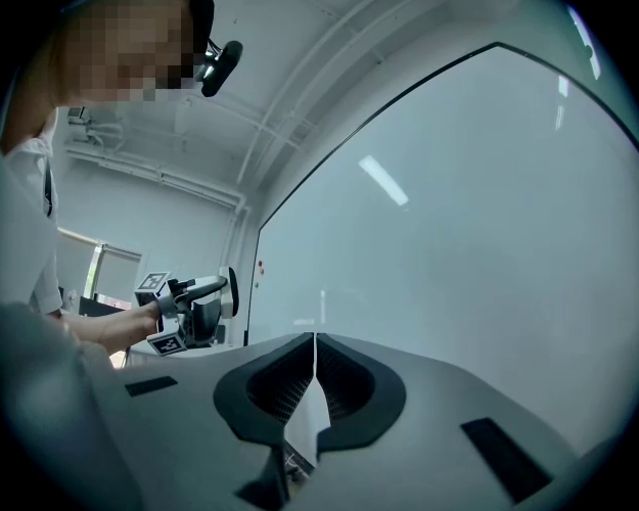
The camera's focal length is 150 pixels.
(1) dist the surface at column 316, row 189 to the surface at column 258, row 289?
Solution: It's about 51.0 centimetres.
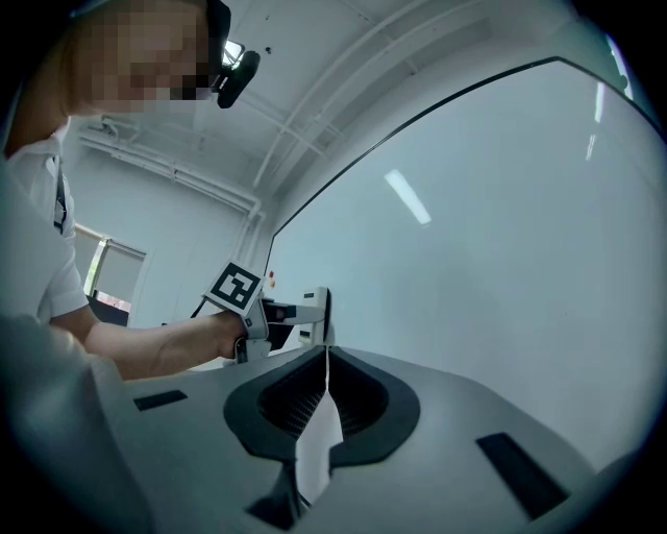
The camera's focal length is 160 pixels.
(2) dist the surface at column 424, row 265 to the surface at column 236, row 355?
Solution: It's about 30.2 centimetres.
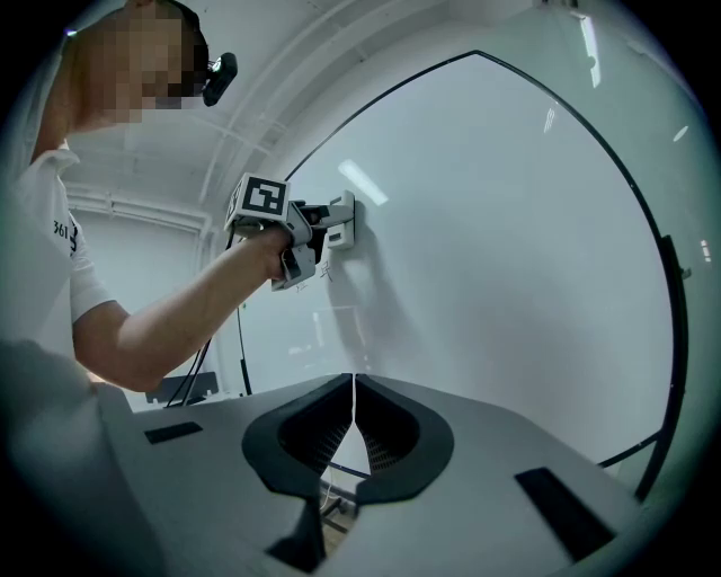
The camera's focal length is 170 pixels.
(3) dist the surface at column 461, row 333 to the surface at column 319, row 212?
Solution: It's about 28.1 centimetres.
